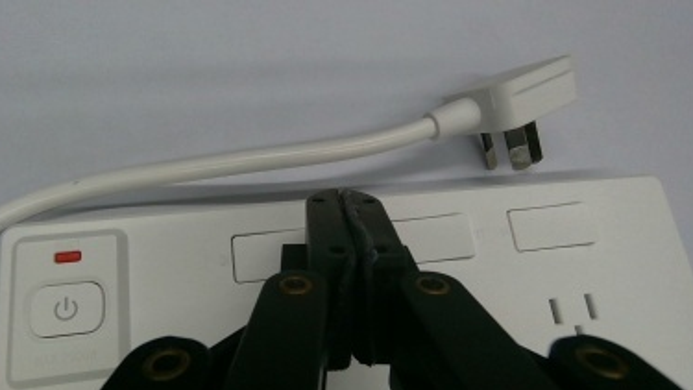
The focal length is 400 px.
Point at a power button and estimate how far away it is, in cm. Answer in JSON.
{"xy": [65, 307], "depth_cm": 10.3}
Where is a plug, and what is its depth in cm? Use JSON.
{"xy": [518, 97], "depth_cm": 13.0}
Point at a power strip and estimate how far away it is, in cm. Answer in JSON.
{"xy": [564, 252], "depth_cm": 12.8}
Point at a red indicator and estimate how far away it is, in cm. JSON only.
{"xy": [69, 255], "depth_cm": 10.7}
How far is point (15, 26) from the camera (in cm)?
15.0
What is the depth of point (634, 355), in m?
0.059
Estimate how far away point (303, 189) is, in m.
0.150
